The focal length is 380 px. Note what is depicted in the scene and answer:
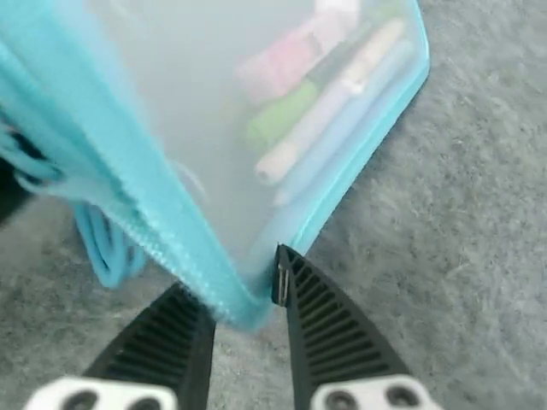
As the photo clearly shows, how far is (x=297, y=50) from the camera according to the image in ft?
0.509

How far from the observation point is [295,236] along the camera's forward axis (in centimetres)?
15.8

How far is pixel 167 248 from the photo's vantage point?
0.091 m

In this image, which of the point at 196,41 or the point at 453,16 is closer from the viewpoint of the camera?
the point at 196,41

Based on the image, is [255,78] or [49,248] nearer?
[255,78]

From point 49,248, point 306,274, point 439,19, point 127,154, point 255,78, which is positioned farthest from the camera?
point 439,19

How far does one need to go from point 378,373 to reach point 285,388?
12.2 centimetres

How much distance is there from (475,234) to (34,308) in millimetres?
228

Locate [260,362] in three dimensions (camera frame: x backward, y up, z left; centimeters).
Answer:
(-18.8, -7.7, 1.0)

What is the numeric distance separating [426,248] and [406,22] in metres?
0.123

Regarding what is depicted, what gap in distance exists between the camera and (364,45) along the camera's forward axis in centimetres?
18.5

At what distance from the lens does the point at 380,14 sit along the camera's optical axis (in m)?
0.193

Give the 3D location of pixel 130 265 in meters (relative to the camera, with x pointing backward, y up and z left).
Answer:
(-0.182, -0.028, 0.071)

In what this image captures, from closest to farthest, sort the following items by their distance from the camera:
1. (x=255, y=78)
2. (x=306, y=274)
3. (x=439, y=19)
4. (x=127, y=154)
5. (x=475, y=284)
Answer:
(x=127, y=154)
(x=306, y=274)
(x=255, y=78)
(x=475, y=284)
(x=439, y=19)

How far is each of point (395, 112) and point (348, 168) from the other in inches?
2.06

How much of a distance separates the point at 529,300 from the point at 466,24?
0.559ft

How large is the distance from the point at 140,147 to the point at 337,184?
108 mm

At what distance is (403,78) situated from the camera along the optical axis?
0.210 meters

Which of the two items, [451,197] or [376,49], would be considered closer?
[376,49]

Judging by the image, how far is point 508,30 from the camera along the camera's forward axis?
248 mm

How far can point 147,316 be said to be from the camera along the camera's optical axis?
0.306ft

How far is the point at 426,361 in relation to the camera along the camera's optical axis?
0.202 meters

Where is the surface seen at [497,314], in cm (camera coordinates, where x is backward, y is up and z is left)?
(-21.2, -6.0, -11.8)
